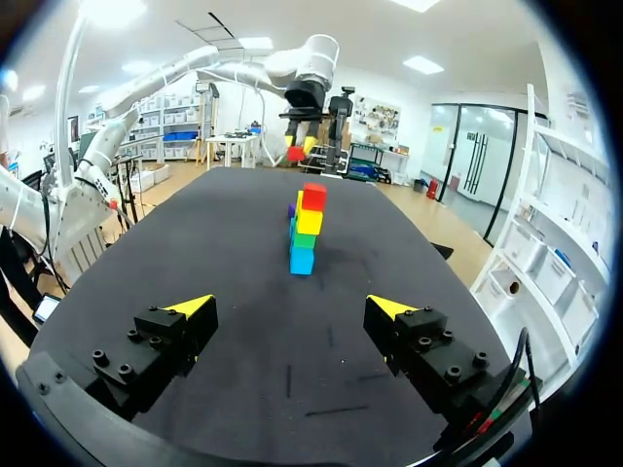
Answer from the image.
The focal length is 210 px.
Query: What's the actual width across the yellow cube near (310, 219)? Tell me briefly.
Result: 33mm
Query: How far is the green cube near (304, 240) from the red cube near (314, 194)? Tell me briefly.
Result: Around 67mm.
